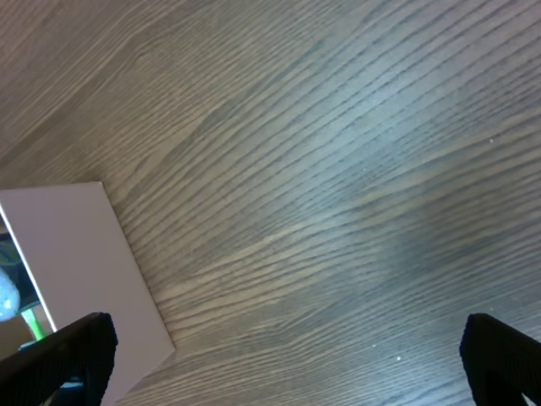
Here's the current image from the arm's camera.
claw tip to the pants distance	pants not found
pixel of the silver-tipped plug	not in frame
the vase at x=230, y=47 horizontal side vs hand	not found
